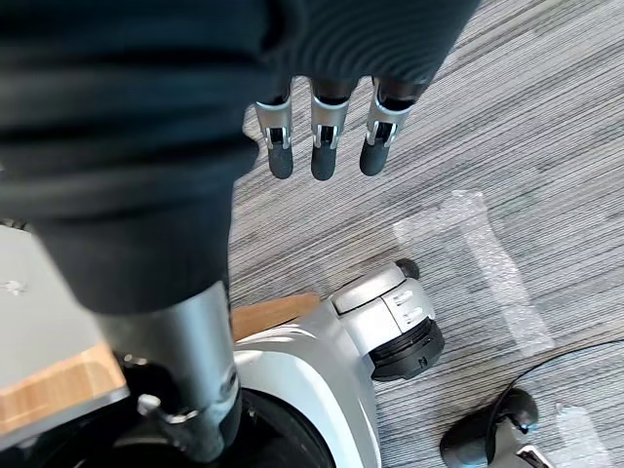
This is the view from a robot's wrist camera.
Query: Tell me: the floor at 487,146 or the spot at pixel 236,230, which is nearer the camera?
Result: The floor at 487,146 is in front.
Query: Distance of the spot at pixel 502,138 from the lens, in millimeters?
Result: 563 mm or so.
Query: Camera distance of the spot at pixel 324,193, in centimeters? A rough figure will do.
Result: Approximately 65 cm.
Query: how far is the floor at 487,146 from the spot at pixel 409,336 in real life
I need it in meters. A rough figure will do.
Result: Close to 0.45 m.
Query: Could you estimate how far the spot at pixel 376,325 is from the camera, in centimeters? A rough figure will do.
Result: Somewhere near 31 cm.
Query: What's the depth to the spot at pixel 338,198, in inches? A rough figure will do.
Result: 25 in or so.
